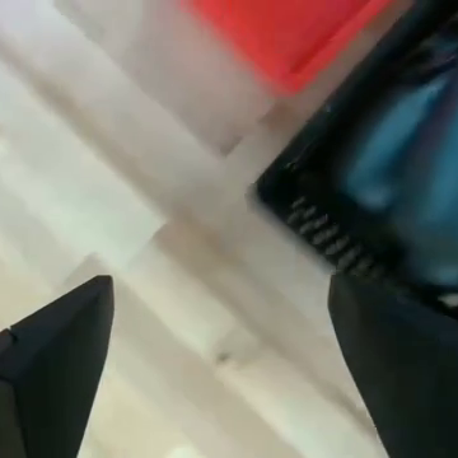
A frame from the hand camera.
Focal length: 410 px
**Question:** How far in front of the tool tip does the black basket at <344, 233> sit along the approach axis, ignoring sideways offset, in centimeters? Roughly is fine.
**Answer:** 8 centimeters

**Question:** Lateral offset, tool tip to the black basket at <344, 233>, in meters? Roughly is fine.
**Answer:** 0.06 meters to the right

